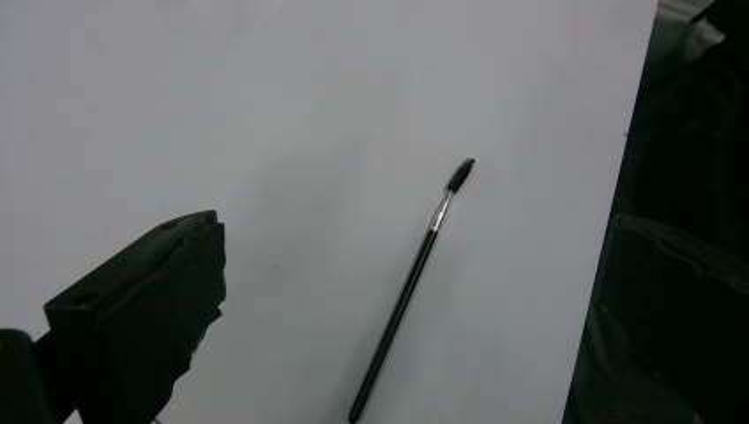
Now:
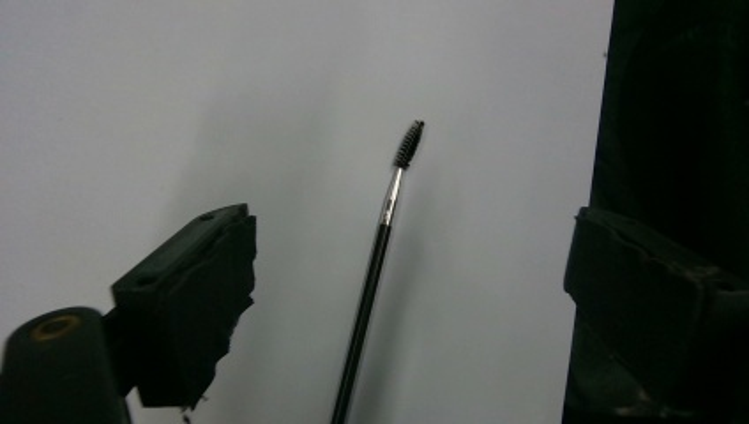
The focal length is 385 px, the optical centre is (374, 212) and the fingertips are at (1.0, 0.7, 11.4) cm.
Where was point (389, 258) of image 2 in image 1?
[432, 260]
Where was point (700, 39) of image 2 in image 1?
[701, 133]
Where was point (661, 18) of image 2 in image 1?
[673, 116]
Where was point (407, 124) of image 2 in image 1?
[459, 161]
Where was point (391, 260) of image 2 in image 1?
[433, 262]
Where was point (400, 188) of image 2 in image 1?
[448, 205]
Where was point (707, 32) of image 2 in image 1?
[707, 129]
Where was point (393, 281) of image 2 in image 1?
[433, 278]
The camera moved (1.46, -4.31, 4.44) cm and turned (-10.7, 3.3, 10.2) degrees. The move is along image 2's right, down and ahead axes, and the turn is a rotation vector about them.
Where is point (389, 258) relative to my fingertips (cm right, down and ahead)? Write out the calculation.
In image 1: (432, 260)
Lens distortion: small
With the camera's turn undone = (432, 260) rotated by (10.7, -3.3, -10.2) degrees = (411, 179)
Shift in y = 179 - 258 = -79 px
Pixels from centre = 179 - 212 = -33 px
Depth = (focal length * move down - pixels from centre * move ahead) / shift = (385 * (-4.31) - (-33) * 4.44) / (-79) = (-1659.35 - (-146.52)) / (-79) = -1512.83 / (-79) = 19.1 cm
Right of the camera = (x - centre x) * depth / focal length = (389 - 374) * 19.1 / 385 = 0.7 cm
Down from the camera = (y - centre y) * depth / focal length = (258 - 212) * 19.1 / 385 = 2.3 cm
From the fingertips = (right, down, depth) - fingertips = (0.7, 2.3, 19.1) - (1.0, 0.7, 11.4) = (-0.3, 1.6, 7.7) cm
Between the fingers? no
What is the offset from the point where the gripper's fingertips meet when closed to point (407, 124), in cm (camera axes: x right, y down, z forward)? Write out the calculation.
In image 1: (459, 161)
Lens distortion: small
With the camera's turn undone = (459, 161) rotated by (10.7, -3.3, -10.2) degrees = (422, 73)
Shift in y = 73 - 124 = -51 px
Pixels from centre = 73 - 212 = -139 px
Depth = (focal length * move down - pixels from centre * move ahead) / shift = (385 * (-4.31) - (-139) * 4.44) / (-51) = (-1659.35 - (-617.16)) / (-51) = -1042.19 / (-51) = 20.4 cm
Right of the camera = (x - centre x) * depth / focal length = (407 - 374) * 20.4 / 385 = 1.7 cm
Down from the camera = (y - centre y) * depth / focal length = (124 - 212) * 20.4 / 385 = -4.7 cm
From the fingertips = (right, down, depth) - fingertips = (1.7, -4.7, 20.4) - (1.0, 0.7, 11.4) = (0.7, -5.4, 9.0) cm
Between the fingers? no
